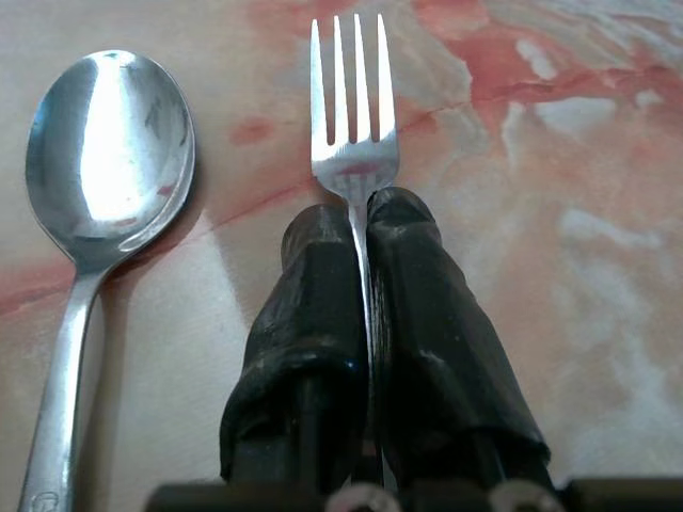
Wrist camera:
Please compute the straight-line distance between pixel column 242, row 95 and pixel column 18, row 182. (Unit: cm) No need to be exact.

7

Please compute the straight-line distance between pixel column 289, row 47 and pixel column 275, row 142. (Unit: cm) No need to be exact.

6

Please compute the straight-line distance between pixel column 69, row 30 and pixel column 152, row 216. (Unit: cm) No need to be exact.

11

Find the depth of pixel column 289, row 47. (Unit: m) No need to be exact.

0.17

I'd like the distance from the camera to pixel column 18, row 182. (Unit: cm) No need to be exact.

12

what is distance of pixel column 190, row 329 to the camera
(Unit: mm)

100

